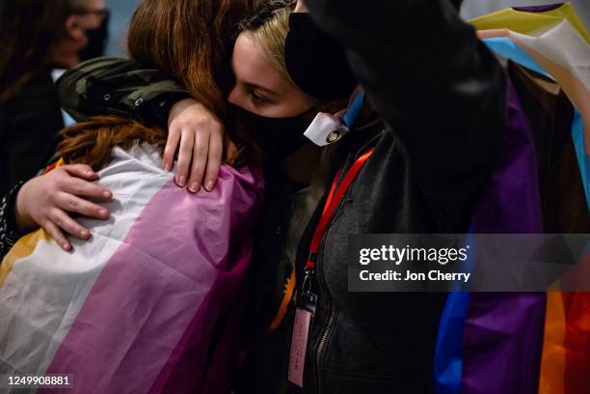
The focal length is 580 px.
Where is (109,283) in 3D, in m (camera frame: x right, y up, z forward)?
(-0.29, -0.14, 0.92)

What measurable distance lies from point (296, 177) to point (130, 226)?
0.37 m

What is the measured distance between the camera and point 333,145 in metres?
1.08

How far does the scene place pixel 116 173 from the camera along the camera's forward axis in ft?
3.44

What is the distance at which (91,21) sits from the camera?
85.7 inches

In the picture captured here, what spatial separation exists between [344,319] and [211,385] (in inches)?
12.3

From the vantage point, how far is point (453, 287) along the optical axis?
830 mm

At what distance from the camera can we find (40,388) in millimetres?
926

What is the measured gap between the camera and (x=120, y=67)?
1.24 m

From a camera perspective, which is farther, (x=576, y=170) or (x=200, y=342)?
(x=200, y=342)

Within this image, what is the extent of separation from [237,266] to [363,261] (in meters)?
0.26

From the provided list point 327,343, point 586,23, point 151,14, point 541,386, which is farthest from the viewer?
point 586,23

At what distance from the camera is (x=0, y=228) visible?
117 centimetres

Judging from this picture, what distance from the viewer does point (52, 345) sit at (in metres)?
0.93

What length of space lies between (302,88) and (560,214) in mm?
465

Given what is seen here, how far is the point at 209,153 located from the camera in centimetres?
108

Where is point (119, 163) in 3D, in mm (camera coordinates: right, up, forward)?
(-316, 60, 1049)

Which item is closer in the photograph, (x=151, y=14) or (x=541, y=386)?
(x=541, y=386)

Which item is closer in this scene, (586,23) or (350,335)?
(350,335)

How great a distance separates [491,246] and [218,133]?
56 cm

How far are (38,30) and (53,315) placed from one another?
137 cm

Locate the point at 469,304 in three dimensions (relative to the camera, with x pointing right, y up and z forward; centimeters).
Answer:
(24, -15, 80)

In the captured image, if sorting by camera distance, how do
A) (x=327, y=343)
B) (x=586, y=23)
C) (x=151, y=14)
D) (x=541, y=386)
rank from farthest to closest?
1. (x=586, y=23)
2. (x=151, y=14)
3. (x=327, y=343)
4. (x=541, y=386)
